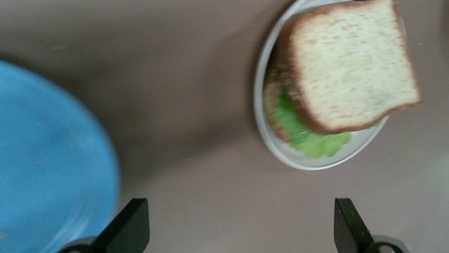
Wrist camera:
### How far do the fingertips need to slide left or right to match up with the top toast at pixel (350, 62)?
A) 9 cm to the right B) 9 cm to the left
A

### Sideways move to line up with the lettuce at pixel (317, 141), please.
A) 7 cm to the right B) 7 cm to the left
A

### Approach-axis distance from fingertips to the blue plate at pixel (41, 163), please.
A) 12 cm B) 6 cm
B

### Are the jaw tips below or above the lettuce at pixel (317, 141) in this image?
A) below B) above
A

